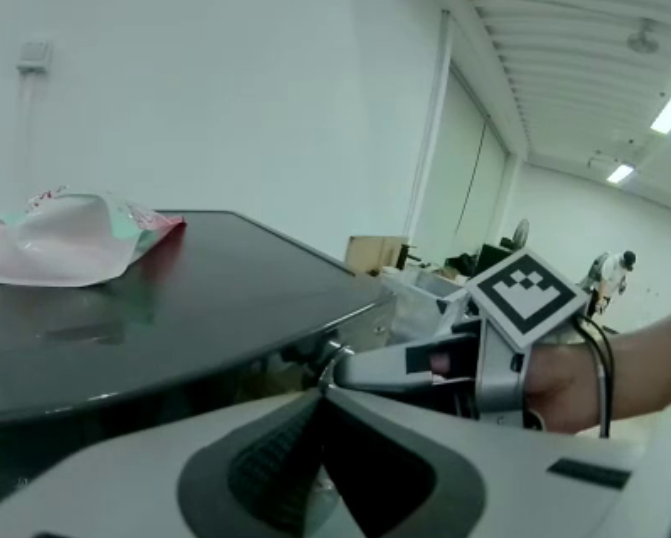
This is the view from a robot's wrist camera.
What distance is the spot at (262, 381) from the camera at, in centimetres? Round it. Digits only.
16
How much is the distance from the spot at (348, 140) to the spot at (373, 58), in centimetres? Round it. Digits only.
46
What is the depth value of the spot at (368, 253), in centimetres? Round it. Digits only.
151
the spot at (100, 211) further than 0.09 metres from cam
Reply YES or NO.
YES
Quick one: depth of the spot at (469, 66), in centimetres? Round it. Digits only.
183
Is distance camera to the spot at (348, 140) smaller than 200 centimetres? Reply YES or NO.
YES
